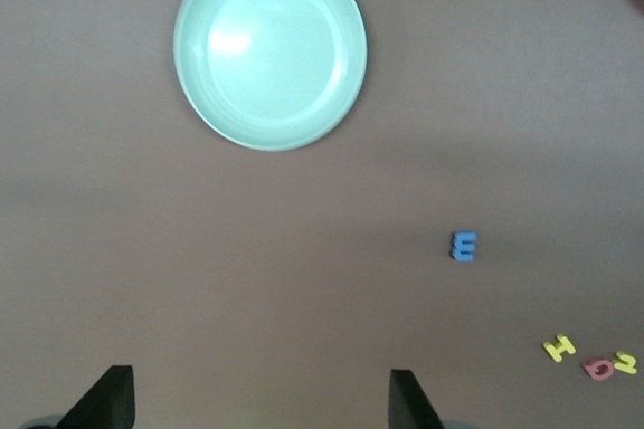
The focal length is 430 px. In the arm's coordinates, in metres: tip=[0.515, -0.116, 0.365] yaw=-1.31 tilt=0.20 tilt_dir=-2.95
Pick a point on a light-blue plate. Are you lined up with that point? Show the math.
Light-blue plate: at (270, 31)
Spot straight below the gripper: (284, 189)
Offset right in the picture ~ -0.011 m
Offset up in the picture ~ 0.175 m
Picture right, in the arm's axes = (cos(yaw), sin(yaw)) = (cos(-1.31), sin(-1.31)) = (0.258, -0.966)
Picture up, in the arm's axes = (-sin(yaw), cos(yaw)) = (0.966, 0.258)
Move = offset right * picture right + offset up * picture up = -0.011 * (0.258, -0.966) + 0.175 * (0.966, 0.258) = (0.166, 0.056) m
New position = tip + move = (0.515, -0.116) + (0.166, 0.056) = (0.681, -0.060) m
Length of the move = sqrt(0.166**2 + 0.056**2) = 0.175 m
Lined up (within 0.02 m)? 0.175 >= 0.02, so no
